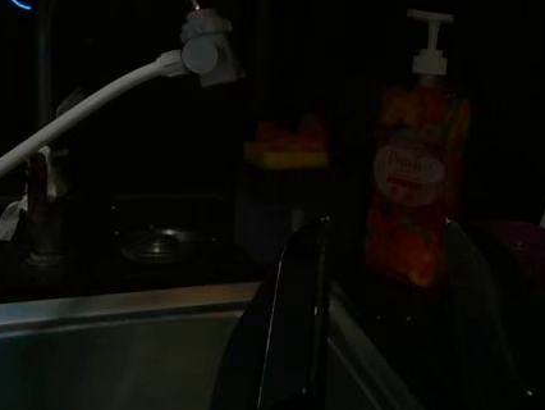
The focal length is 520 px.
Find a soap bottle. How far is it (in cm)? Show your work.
Position in the image: (424, 119)
Endpoints: (403, 280), (437, 15)
Span in pixels = √((437 − 403)² + (280 − 15)²) = 267 px
Actual span ≈ 26.5 cm
Distance from the camera = focal length × actual span / span in pixels = 520 × 26.5 / 267 = 51.6 cm
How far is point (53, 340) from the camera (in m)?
0.446
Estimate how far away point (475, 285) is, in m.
0.089
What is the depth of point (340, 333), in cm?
47.0
